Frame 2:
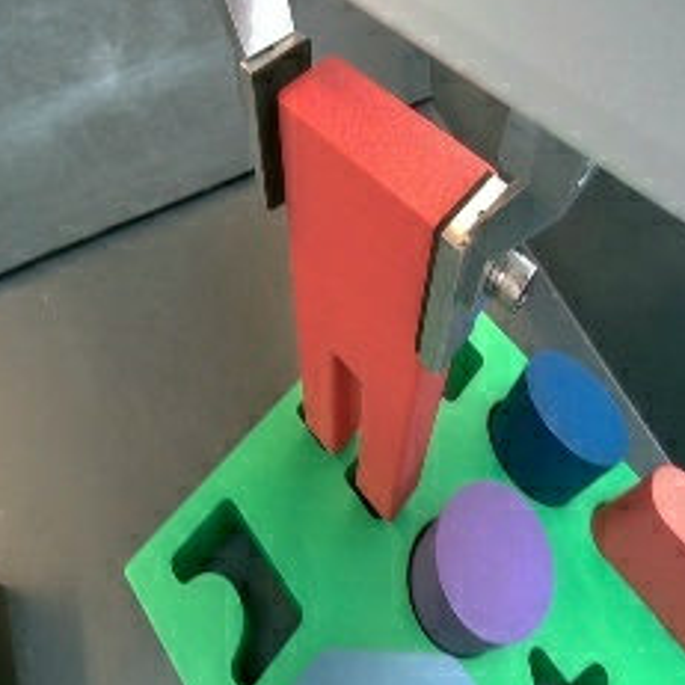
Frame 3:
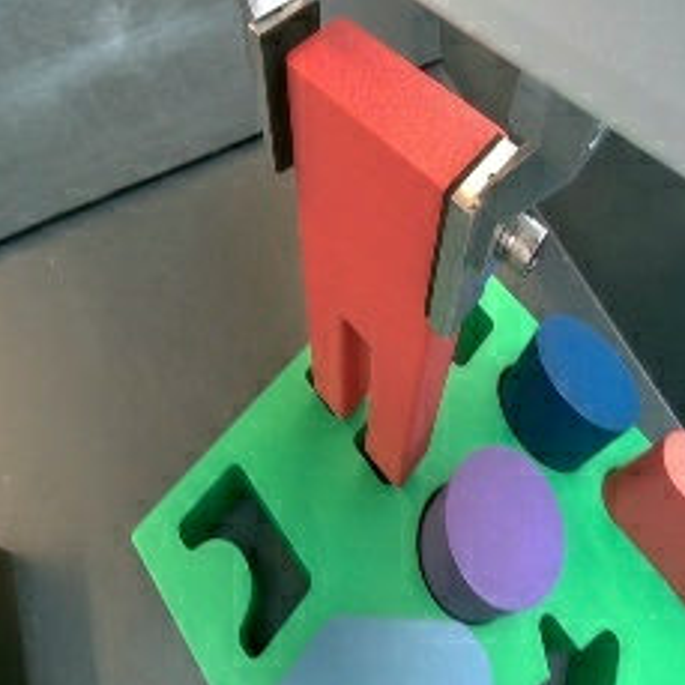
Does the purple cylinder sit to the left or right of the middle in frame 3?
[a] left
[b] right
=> b
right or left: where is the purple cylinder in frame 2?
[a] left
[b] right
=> b
